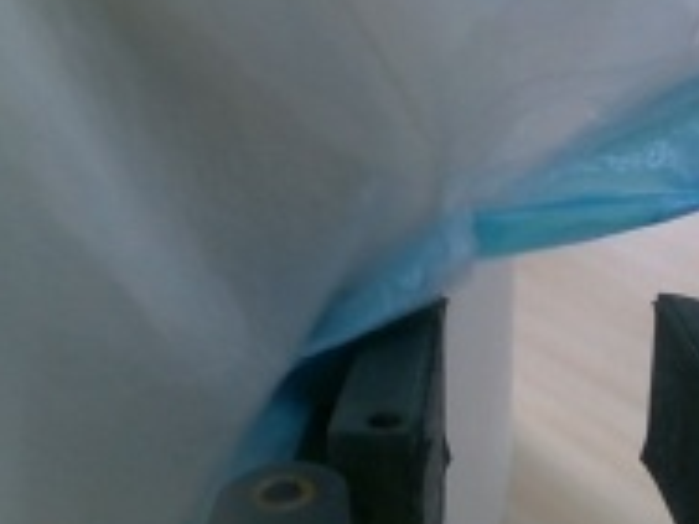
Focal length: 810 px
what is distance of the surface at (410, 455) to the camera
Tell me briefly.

From where the picture was taken, the surface at (410, 455) is about 7.4cm away.

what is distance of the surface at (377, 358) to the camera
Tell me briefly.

From where the picture was taken, the surface at (377, 358) is about 8.8cm away.

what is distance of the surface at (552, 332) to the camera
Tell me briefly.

From where the picture was taken, the surface at (552, 332) is about 28.2cm away.

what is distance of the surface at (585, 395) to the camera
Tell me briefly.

From where the picture was taken, the surface at (585, 395) is about 25.8cm away.

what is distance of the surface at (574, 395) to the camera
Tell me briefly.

From where the picture was taken, the surface at (574, 395) is about 25.9cm away.

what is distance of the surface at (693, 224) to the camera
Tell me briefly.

From where the picture was taken, the surface at (693, 224) is about 31.3cm away.

